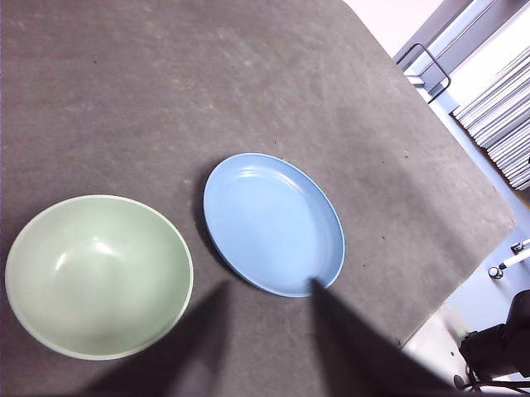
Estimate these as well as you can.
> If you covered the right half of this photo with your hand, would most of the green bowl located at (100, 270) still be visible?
yes
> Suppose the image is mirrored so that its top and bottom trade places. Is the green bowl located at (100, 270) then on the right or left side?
left
